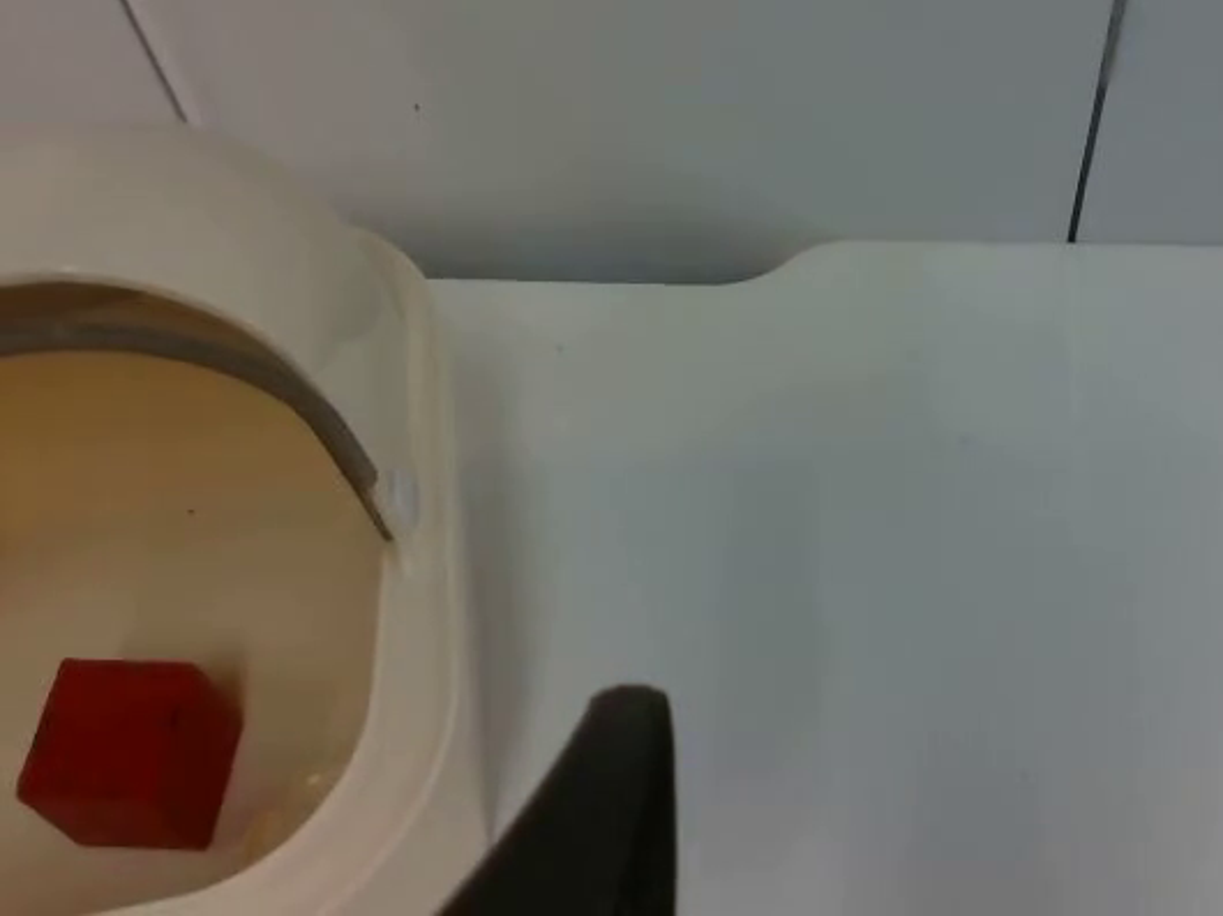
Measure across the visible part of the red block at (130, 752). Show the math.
Real size: about 6.7 cm
Edges: (107, 846), (153, 662)
Size in pixels = sqrt((153 - 107)^2 + (846 - 662)^2) = 190 px
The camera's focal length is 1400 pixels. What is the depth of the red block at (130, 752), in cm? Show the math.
Depth = focal length * real size / size in pixels = 1400 * 6.7 / 190 = 49.4 cm
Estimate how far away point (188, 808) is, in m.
0.497
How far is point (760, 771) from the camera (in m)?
0.513
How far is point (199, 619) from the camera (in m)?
0.566
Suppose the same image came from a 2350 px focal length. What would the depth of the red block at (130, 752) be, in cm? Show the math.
Depth = focal length * real size / size in pixels = 2350 * 6.7 / 190 = 82.9 cm
